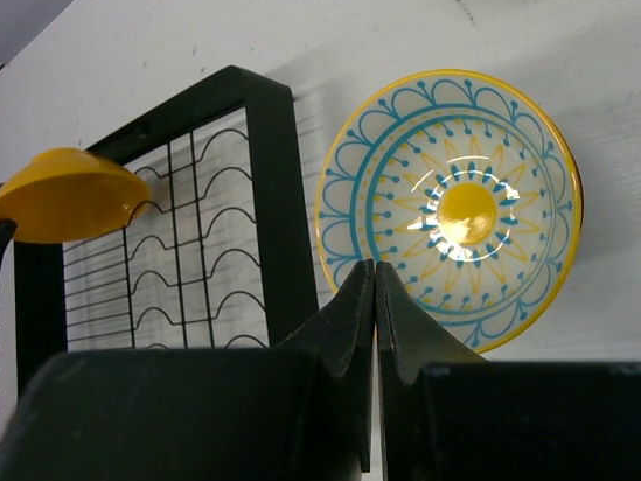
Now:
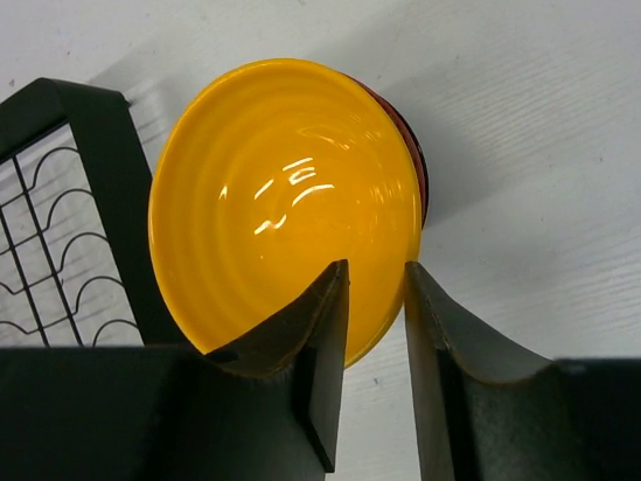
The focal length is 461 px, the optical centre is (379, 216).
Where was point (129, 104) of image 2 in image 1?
[293, 99]
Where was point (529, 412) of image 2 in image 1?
on the gripper
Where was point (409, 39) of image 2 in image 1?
[580, 68]
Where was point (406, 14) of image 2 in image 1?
[582, 43]
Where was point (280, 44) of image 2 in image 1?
[444, 60]
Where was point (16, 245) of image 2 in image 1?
[176, 208]
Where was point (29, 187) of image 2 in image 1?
[197, 159]
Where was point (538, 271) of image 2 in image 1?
out of view
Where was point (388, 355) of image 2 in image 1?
hidden
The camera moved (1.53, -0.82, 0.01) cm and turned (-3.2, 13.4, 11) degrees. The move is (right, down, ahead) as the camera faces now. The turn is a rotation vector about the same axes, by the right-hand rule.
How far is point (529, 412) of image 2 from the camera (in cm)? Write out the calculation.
In image 1: it moves with the camera, so can't triangulate
Depth: about 3.9 cm
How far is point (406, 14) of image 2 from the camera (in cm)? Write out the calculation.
In image 1: (582, 43)
Lens distortion: small
Corrected for the turn = (582, 43) rotated by (3.2, -13.4, -11) degrees = (431, 1)
Disparity in x = 431 - 406 = 25 px
Pixels from centre = 431 - 379 = 52 px
Depth = (focal length * move right - pixels from centre * move ahead) / disparity = (461 * 1.53 - 52 * 0.01) / 25 = (705.33 - 0.52) / 25 = 704.81 / 25 = 28.2 cm
